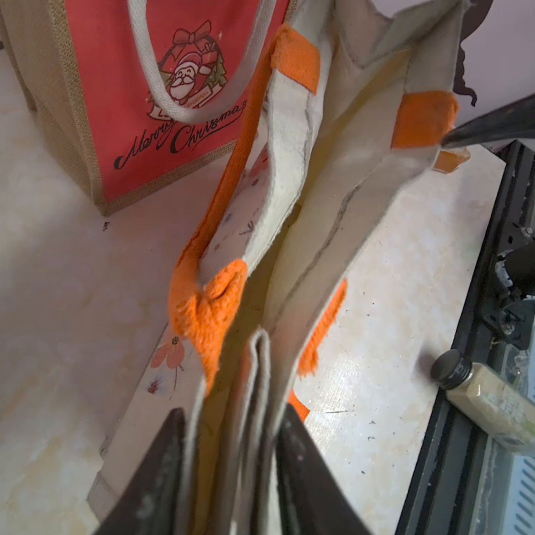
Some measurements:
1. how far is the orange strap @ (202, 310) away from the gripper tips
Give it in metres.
~0.035 metres
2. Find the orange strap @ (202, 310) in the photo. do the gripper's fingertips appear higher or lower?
lower
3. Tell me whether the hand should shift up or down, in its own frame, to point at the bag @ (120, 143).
up
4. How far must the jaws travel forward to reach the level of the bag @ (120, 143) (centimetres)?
~26.2 centimetres
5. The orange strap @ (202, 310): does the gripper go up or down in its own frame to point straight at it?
up
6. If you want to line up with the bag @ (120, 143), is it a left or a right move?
left
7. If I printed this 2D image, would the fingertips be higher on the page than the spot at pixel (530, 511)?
yes
